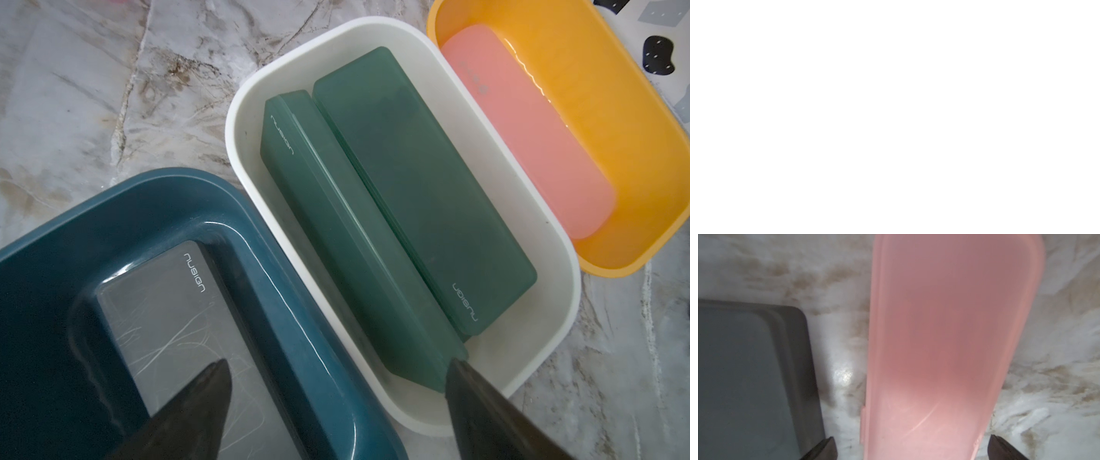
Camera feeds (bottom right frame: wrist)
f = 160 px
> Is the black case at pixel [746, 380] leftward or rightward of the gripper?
left
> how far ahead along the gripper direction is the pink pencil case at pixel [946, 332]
2.4 centimetres
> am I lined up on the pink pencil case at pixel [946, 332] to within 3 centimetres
no
